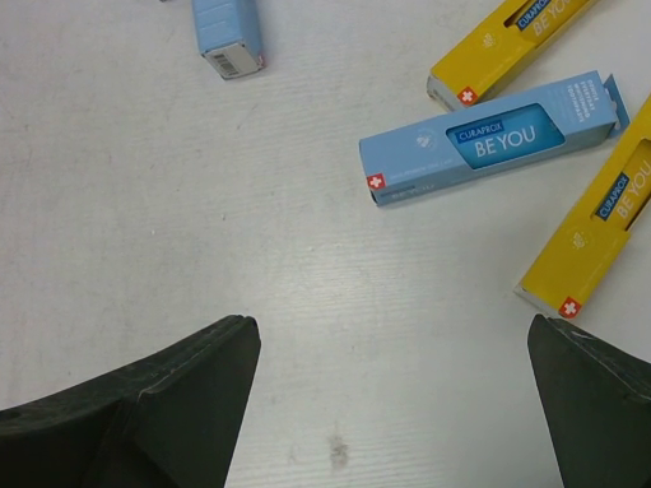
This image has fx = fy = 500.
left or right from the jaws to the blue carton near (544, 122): right
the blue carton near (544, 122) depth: 32 cm
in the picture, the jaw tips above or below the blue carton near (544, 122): below
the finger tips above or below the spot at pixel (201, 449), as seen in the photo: above
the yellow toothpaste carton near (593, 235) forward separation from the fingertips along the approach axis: 11 cm
